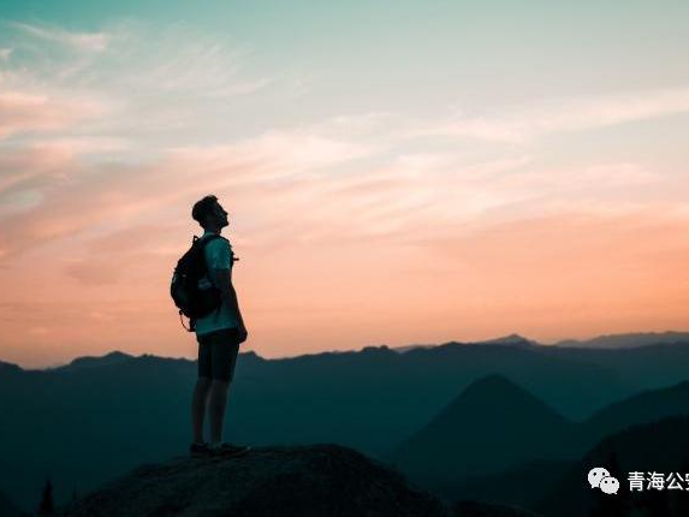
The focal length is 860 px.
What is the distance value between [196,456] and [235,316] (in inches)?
97.9

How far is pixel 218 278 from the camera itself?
10.7 metres

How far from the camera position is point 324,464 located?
11.0 metres

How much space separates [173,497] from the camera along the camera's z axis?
1075cm

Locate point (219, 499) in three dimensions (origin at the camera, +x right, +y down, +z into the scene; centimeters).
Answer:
(-150, 289, 1033)

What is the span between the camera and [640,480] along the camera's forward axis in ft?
59.3

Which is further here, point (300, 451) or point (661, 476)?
point (661, 476)

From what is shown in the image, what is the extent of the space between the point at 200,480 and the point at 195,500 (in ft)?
1.67

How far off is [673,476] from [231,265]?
39.8 feet

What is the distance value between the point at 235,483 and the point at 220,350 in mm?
1654

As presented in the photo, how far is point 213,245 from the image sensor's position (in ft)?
35.4

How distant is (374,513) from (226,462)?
2.14 m

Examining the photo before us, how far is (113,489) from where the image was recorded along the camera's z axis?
11.7m

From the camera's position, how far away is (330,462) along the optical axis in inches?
438

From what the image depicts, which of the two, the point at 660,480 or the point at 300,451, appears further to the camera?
the point at 660,480

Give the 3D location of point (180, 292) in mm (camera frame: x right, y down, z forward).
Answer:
(-2093, 439, 11031)

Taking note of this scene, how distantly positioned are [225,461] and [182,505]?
105 centimetres

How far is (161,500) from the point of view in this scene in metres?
10.8

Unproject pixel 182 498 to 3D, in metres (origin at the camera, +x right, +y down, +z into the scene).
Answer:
(-2.01, 2.97, 10.68)

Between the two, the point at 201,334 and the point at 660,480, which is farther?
the point at 660,480

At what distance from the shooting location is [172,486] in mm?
11054
